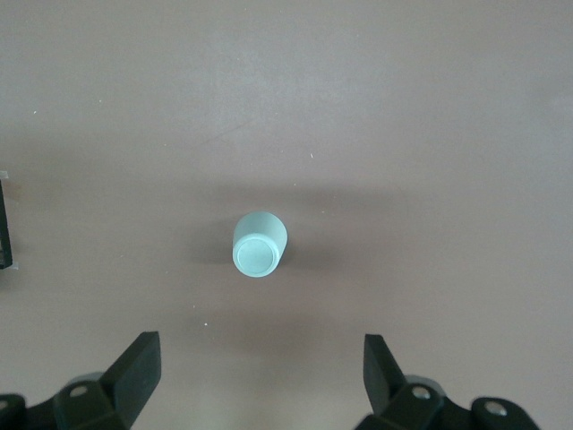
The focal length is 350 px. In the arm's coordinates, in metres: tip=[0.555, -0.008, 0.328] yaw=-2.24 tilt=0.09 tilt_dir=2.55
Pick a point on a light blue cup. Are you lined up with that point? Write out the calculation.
Light blue cup: at (260, 239)
Spot straight below the gripper: (277, 211)
Error right in the picture ≈ -0.020 m
Error up in the picture ≈ -0.018 m
Picture right, in the arm's axes = (cos(yaw), sin(yaw)) = (cos(-2.24), sin(-2.24)) = (-0.620, -0.784)
Picture up, in the arm's axes = (-sin(yaw), cos(yaw)) = (0.784, -0.620)
Move = error right * picture right + error up * picture up = -0.020 * (-0.620, -0.784) + (-0.018) * (0.784, -0.620) = (-0.002, 0.027) m
Goal = tip + move = (0.555, -0.008) + (-0.002, 0.027) = (0.553, 0.019) m
Distance to move = sqrt((-0.002)^2 + 0.027^2) = 0.027 m
Lined up (within 0.02 m)? 0.027 >= 0.02, so no
